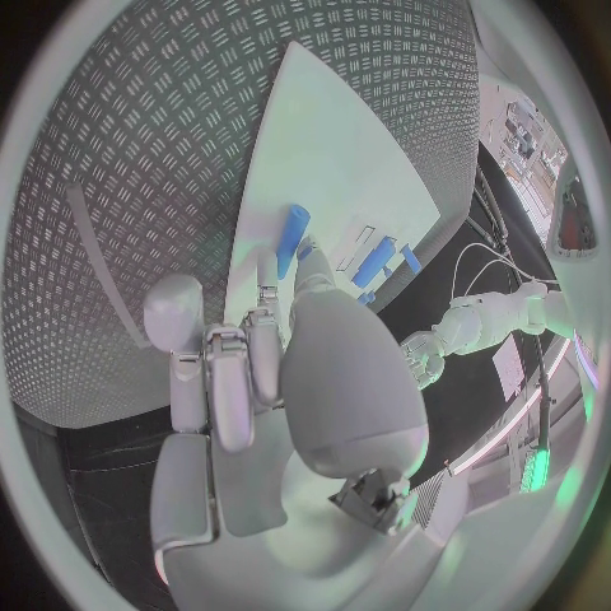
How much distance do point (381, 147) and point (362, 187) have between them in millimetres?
33

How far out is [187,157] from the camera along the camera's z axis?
0.202 ft

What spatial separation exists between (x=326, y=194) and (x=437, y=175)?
7.73 inches

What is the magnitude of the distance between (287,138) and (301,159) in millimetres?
16

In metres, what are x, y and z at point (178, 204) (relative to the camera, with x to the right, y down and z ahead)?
(-0.067, -0.044, 0.075)

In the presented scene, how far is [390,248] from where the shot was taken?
0.586ft

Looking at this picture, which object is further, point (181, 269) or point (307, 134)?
point (181, 269)

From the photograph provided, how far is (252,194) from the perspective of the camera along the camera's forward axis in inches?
3.61

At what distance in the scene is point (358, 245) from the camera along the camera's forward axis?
0.568ft

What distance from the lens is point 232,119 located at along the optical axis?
60 mm

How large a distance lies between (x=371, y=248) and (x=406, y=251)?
130 mm

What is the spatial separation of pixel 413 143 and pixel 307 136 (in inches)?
4.67

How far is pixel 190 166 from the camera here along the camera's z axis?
0.07 metres

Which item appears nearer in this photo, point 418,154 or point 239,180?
point 239,180

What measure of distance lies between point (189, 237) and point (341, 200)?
11.7 cm

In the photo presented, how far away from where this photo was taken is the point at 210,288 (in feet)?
0.45

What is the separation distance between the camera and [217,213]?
93mm

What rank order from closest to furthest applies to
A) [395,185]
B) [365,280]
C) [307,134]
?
[307,134]
[395,185]
[365,280]

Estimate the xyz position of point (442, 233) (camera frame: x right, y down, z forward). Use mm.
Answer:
(418, -168, 388)

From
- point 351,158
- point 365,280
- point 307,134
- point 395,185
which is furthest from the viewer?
point 365,280

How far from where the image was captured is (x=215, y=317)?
168 millimetres

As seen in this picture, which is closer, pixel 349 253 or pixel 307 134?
pixel 307 134

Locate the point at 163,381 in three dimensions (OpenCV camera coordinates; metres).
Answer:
(-0.203, 0.091, 0.200)
